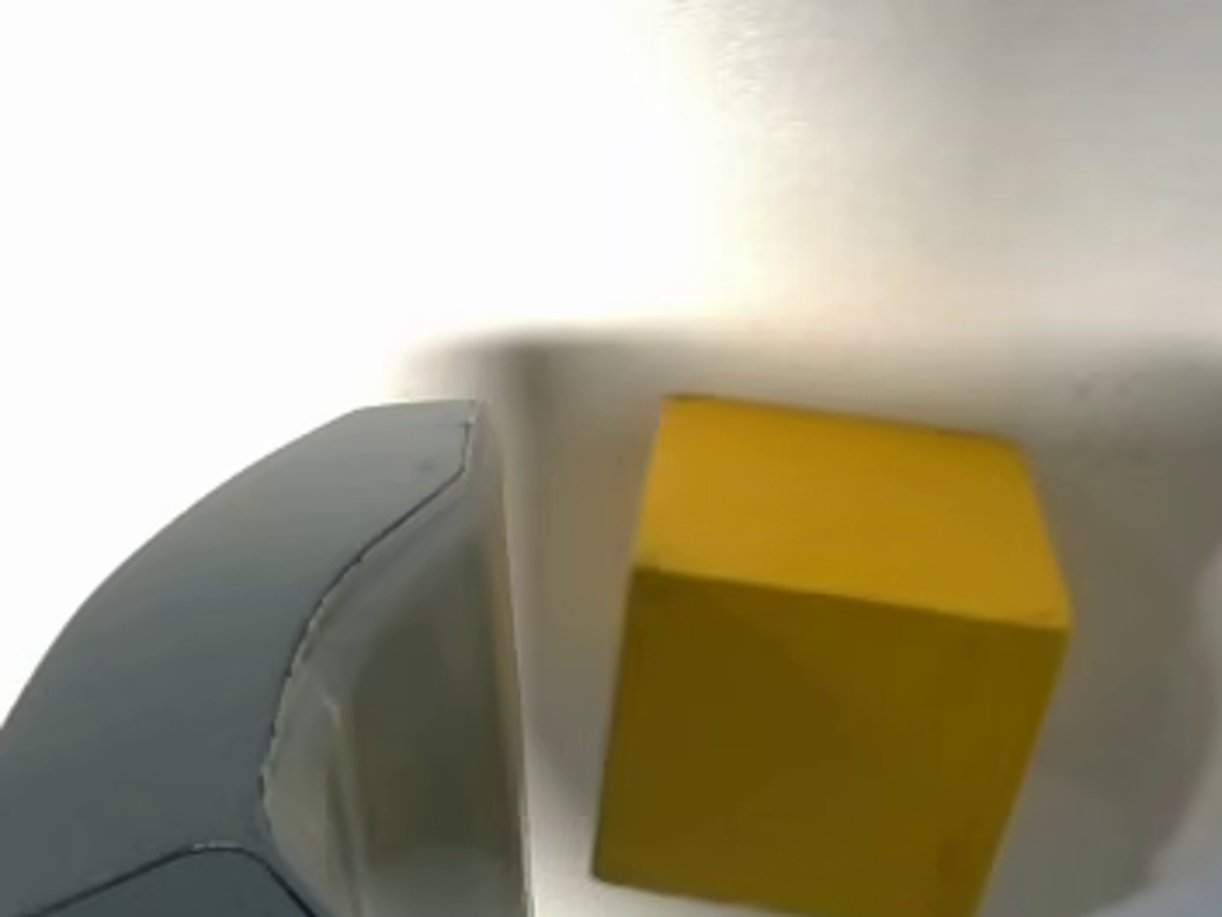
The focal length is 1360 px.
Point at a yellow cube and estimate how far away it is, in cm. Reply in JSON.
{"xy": [852, 609], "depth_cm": 12.0}
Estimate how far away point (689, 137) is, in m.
0.144
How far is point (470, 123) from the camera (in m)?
0.148
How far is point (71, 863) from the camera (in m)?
0.075
